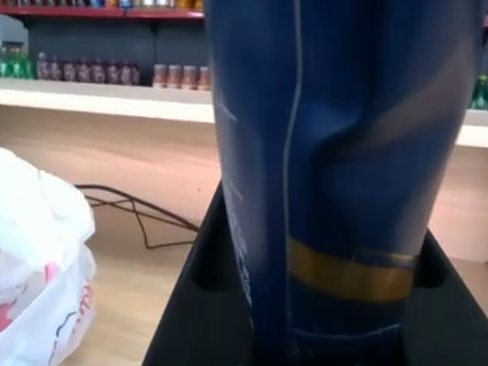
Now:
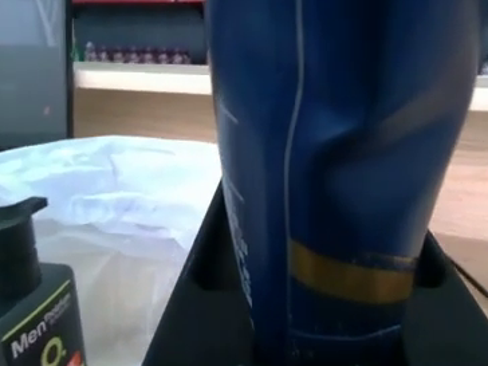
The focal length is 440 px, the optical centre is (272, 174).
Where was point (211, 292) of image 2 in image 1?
on the gripper
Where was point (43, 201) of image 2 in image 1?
out of view
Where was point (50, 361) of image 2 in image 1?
out of view
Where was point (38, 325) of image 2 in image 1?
out of view
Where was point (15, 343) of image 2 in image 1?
out of view
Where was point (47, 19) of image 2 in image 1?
out of view
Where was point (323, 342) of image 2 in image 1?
on the gripper
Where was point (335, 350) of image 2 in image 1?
on the gripper
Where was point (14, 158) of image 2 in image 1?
out of view
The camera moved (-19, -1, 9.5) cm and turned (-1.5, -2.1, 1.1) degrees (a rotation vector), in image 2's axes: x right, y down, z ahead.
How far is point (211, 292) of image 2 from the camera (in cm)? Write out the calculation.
Match in image 1: it moves with the camera, so can't triangulate
Estimated depth ≈ 8.0 cm
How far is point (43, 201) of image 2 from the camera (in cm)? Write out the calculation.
Match in image 1: out of view, so can't triangulate
Estimated depth ≈ 22.8 cm
